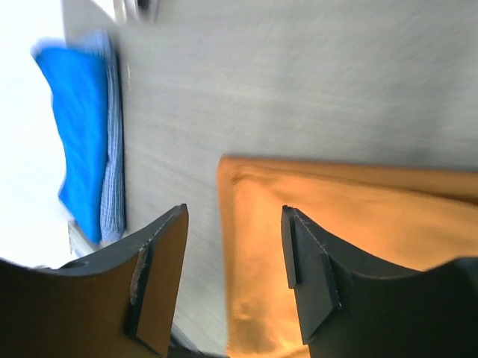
**Question:** To get the cloth seen at (412,218) over to the blue towel seen at (73,72), would it have to move closer to the camera or farther from the camera?
**Answer:** farther

**Question:** As seen in the frame, on which horizontal side of the fingertips is the blue towel seen at (73,72)?
**Answer:** left

**Question:** which way does the blue towel seen at (73,72) need to move to get to the cloth seen at (412,218)? left or right?
**Answer:** right

**Question:** For reaching the cloth seen at (412,218), does the blue towel seen at (73,72) go up or down in the picture?
**Answer:** down

